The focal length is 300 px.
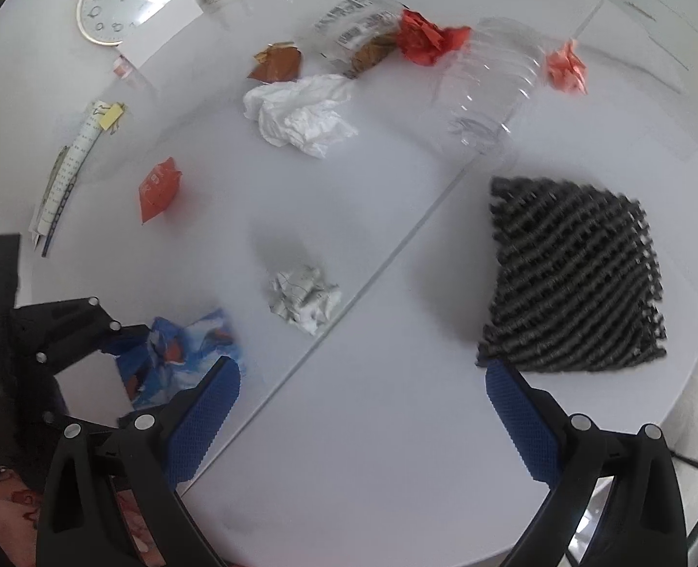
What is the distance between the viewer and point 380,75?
210mm

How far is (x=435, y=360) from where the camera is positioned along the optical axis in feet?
0.513

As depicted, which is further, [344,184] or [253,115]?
[253,115]

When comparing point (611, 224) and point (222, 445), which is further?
point (222, 445)

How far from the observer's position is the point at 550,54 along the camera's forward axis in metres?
0.161

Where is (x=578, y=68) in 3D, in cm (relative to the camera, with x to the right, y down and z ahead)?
(19.1, -18.0, 14.5)

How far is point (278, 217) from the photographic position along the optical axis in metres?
0.200

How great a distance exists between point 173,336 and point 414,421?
148 mm

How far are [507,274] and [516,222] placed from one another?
30 millimetres

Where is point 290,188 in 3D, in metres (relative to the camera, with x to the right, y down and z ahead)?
(-0.042, -0.067, 0.203)

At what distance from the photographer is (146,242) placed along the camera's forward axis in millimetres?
234

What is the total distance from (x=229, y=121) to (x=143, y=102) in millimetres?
259

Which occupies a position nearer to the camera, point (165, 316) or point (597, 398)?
point (597, 398)

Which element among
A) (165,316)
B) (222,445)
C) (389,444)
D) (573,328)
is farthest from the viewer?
(165,316)

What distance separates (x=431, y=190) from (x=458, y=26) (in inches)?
8.47

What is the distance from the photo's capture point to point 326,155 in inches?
7.96

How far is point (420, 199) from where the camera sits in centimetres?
17.8

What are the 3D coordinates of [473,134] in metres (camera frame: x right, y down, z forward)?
(0.066, -0.080, 0.137)

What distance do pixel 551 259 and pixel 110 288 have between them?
371mm

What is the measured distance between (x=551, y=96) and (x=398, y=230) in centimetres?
18.5

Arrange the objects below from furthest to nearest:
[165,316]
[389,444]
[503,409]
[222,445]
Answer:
[165,316] > [222,445] > [389,444] > [503,409]

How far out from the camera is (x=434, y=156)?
0.182 meters

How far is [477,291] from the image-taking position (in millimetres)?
158
